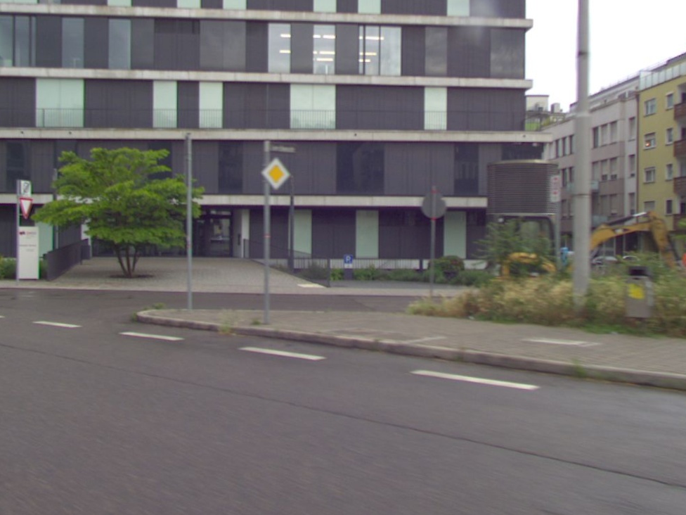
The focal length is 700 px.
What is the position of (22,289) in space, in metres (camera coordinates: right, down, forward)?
(-12.18, 1.19, 26.18)

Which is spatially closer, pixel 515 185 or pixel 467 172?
pixel 515 185

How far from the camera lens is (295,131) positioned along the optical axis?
4169cm

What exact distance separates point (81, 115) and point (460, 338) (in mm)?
34674

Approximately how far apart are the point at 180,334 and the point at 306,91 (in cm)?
3075

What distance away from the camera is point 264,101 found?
41.4 m

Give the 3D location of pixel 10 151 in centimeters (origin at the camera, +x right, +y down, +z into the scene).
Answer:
(-1895, -585, 3898)

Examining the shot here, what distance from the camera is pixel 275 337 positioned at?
11.6 meters

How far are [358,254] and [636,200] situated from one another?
3162cm

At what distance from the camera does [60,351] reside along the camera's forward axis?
35.7 ft

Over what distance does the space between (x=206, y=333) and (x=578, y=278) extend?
7892 millimetres

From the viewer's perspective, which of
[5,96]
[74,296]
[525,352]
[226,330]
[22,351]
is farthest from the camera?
[5,96]

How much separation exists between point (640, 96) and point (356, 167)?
32.9 meters

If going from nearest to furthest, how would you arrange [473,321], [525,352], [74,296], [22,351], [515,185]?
[525,352]
[22,351]
[473,321]
[74,296]
[515,185]

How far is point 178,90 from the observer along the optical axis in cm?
4086

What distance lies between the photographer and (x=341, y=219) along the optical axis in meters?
42.2

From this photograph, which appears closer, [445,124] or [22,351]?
[22,351]

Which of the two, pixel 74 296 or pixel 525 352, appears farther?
pixel 74 296

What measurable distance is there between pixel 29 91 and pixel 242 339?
1350 inches

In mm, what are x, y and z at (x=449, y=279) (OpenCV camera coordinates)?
(5188, 1034, 34741)

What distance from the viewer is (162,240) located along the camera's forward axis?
28224mm

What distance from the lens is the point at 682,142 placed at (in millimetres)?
53934

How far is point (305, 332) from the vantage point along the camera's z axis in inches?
484
